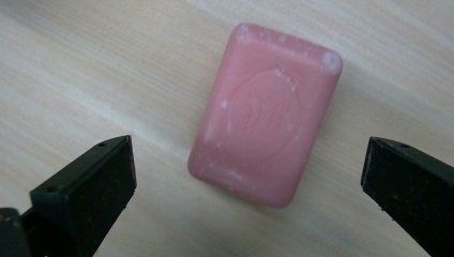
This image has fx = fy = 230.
Q1. Does the pink rectangular soap bar measure less than 3 inches from side to side?
A1. yep

Q2. How long do you think the pink rectangular soap bar is? (Unit: inches)
A2. around 2.9 inches

Q3. At what distance from the camera does the pink rectangular soap bar appear? (Unit: inches)
A3. around 3.9 inches

